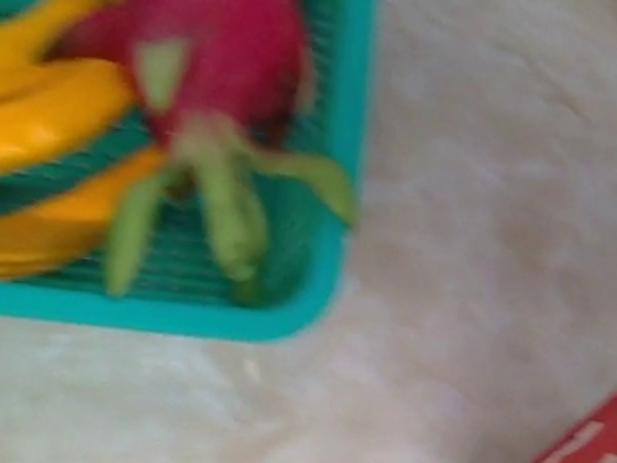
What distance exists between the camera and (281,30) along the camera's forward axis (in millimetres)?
379

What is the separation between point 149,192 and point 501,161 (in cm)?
23.2

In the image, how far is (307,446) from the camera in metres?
0.402

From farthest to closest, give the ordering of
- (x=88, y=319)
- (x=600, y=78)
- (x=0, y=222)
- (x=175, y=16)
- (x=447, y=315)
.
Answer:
(x=600, y=78), (x=447, y=315), (x=0, y=222), (x=175, y=16), (x=88, y=319)

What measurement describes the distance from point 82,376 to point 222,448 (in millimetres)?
81

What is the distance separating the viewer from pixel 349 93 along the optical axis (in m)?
0.361

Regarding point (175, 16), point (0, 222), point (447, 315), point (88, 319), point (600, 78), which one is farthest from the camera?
point (600, 78)

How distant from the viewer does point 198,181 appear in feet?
1.189

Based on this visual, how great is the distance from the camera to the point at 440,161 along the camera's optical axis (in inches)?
18.52

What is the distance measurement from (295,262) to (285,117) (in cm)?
8.2

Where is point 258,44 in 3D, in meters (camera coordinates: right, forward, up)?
(-0.023, 0.374, 0.088)

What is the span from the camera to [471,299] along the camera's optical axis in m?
0.438

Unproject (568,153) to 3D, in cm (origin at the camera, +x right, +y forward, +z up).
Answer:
(16.3, 47.9, 4.9)

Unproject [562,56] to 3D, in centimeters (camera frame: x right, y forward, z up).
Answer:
(16.8, 50.6, 11.6)

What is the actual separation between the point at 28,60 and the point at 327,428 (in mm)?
240

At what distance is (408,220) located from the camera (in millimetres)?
454

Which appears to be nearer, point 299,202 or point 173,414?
point 299,202

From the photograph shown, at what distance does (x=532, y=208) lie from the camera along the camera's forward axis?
463 millimetres

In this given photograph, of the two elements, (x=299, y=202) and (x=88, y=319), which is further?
(x=299, y=202)

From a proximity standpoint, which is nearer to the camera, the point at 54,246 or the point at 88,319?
the point at 88,319

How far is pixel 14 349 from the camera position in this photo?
413 mm

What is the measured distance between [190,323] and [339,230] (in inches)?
2.87

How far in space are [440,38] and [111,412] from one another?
0.303 meters
